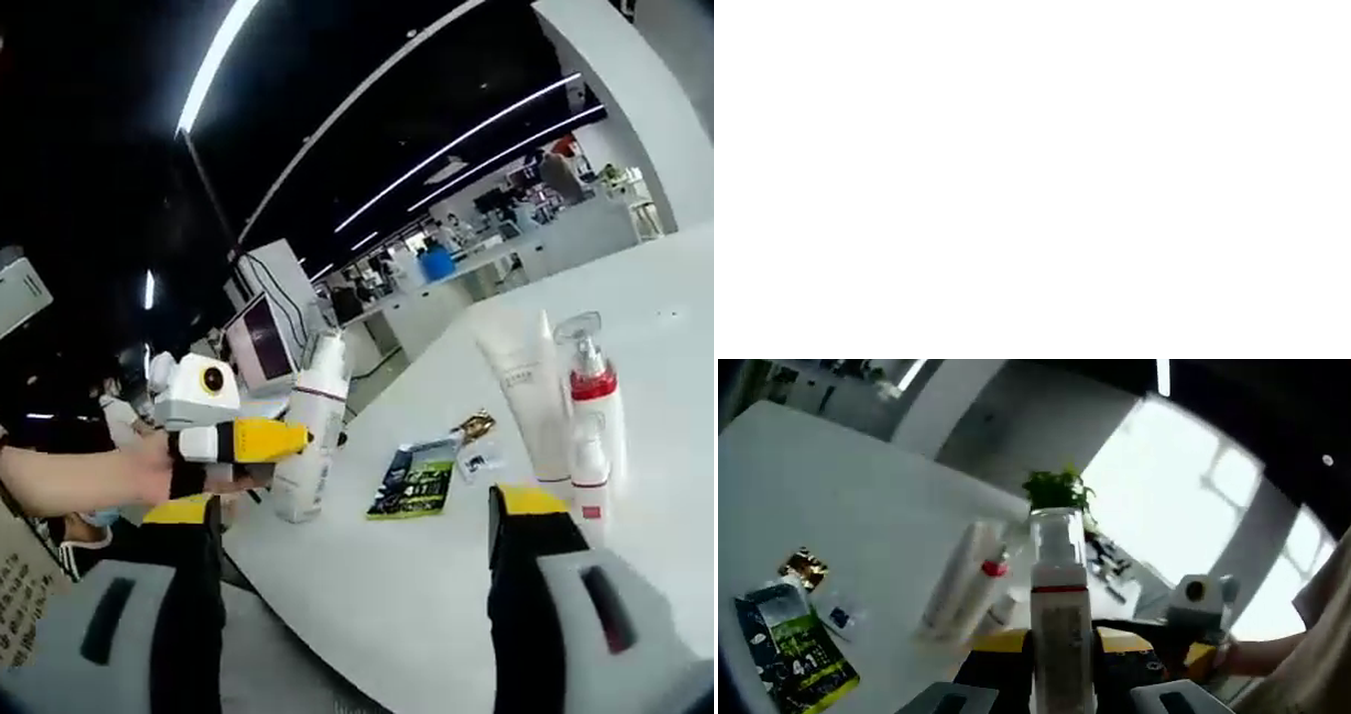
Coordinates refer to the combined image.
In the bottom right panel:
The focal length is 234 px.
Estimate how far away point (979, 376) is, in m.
2.236
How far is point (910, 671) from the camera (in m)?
0.192
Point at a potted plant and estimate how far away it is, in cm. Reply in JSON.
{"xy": [1059, 491], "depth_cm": 104.7}
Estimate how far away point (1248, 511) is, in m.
1.812
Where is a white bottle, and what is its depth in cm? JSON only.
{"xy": [1059, 589], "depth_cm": 10.4}
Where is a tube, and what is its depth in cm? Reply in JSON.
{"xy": [955, 579], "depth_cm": 22.8}
